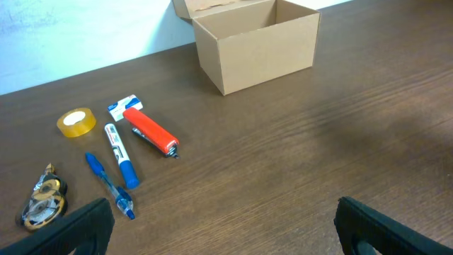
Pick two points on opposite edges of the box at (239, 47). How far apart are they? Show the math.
Real size ≈ 22.0 cm
Edges: (197, 47), (315, 47)
Apparent size = 315 - 197 = 118 px
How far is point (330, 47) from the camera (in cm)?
50.6
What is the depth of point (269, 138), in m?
0.323
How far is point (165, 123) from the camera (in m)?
0.371
